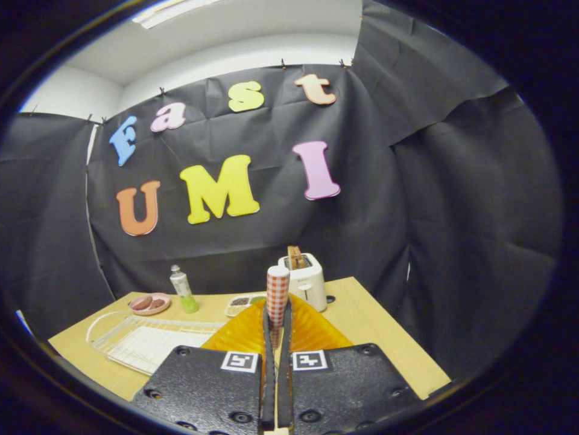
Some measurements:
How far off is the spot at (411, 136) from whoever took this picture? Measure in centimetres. Approximately 60.2 centimeters.
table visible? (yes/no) Yes.
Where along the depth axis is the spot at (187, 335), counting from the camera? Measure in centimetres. Approximately 39.6 centimeters.
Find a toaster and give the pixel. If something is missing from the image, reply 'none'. (306, 277)
